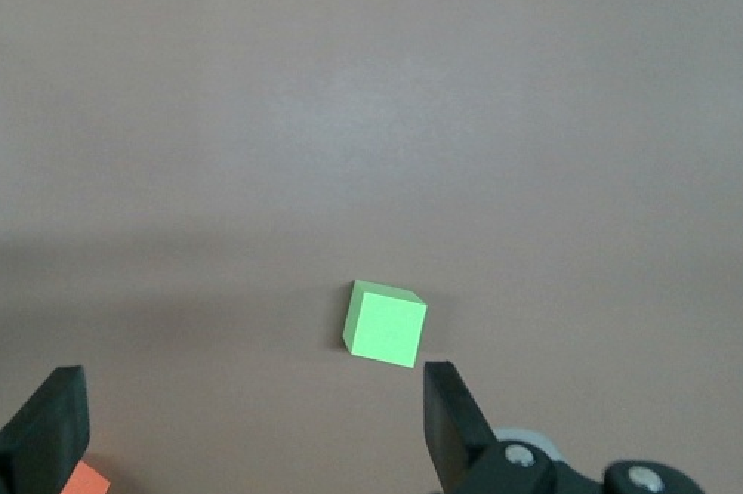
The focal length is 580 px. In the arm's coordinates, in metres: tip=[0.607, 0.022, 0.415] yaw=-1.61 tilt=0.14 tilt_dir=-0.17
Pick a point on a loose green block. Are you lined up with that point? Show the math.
Loose green block: pixel (385, 324)
Going straight down, the gripper lands at: (273, 233)
Offset right in the image ≈ 0.103 m
Offset up in the image ≈ -0.081 m
Image right, in the arm's axes = (cos(yaw), sin(yaw)) = (cos(-1.61), sin(-1.61)) = (-0.039, -0.999)
Image up, in the arm's axes = (-sin(yaw), cos(yaw)) = (0.999, -0.039)
Move = offset right · image right + offset up · image up = 0.103 · (-0.039, -0.999) + (-0.081) · (0.999, -0.039) = (-0.085, -0.100) m
New position = tip + move = (0.607, 0.022) + (-0.085, -0.100) = (0.522, -0.078) m
Distance to move = √((-0.085)² + (-0.100)²) = 0.131 m
Lined up (within 0.02 m)? 0.131 ≥ 0.02, so no
